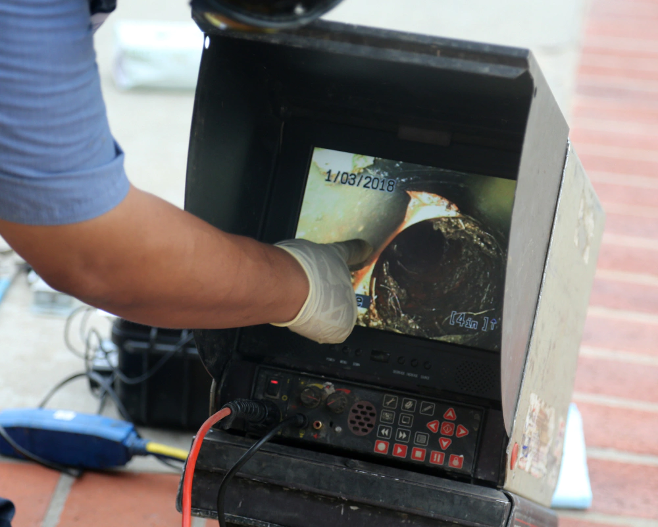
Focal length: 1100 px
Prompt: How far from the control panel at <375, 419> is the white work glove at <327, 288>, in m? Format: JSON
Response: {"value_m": 0.158}

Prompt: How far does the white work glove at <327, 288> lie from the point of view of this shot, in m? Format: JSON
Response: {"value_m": 1.046}

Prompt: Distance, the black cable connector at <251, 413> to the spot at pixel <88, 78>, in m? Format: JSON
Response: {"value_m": 0.402}

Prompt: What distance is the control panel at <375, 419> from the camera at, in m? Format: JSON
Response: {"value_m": 1.114}

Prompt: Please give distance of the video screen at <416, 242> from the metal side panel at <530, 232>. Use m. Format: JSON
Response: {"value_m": 0.200}

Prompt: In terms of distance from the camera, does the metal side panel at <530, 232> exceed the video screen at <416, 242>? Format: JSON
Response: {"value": false}

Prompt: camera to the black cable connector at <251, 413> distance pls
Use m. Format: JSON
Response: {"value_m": 1.090}

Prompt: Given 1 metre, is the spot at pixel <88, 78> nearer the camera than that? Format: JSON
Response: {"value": true}

